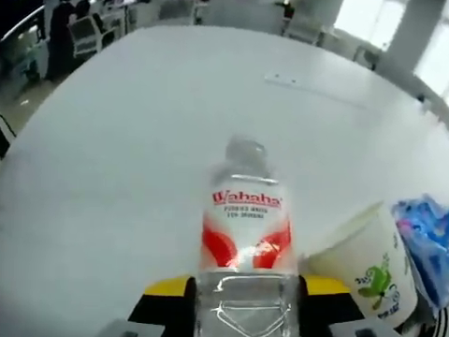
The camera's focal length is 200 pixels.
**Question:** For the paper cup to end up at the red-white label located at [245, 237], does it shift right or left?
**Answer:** left

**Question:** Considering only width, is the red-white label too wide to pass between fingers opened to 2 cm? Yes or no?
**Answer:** yes

